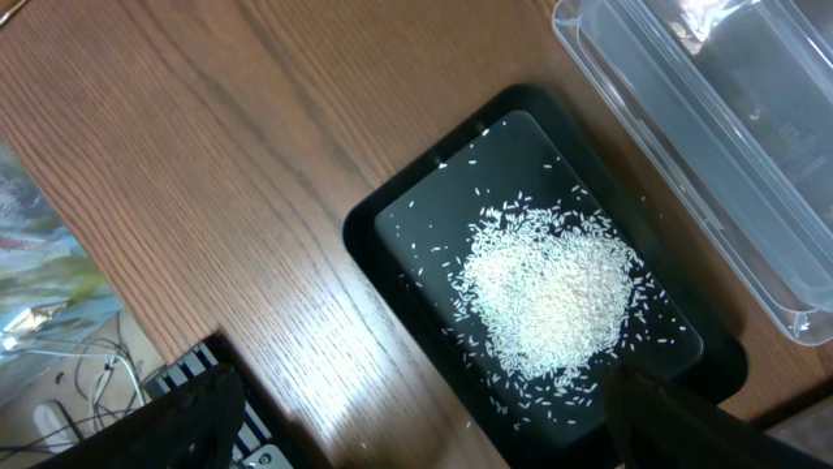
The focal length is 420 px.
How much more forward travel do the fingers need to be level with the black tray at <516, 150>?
26.7 cm
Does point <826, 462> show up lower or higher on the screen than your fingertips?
Lower
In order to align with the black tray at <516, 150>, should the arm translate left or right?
Right
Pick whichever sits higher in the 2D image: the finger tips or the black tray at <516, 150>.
The black tray at <516, 150>
